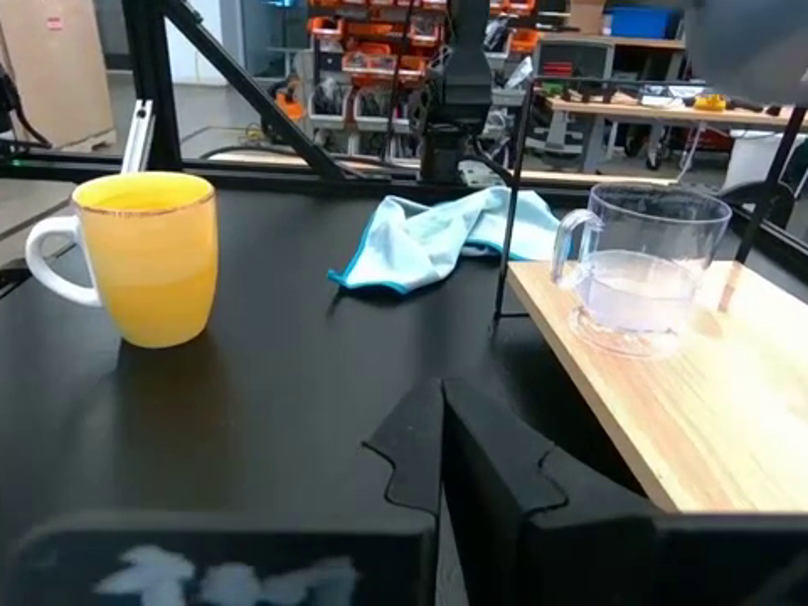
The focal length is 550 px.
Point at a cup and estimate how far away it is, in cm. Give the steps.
Pixel: (140, 228)
Endpoints: (26, 260), (217, 260)
Apparent size = 217 - 26 = 191 px
True size ≈ 11.6 cm
Depth = focal length · true size / apparent size = 550 · 11.6 / 191 = 33.4 cm
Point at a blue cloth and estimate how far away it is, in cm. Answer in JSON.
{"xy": [418, 236], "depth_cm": 53.7}
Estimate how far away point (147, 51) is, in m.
0.634
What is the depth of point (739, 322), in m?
0.355
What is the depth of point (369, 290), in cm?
46.6
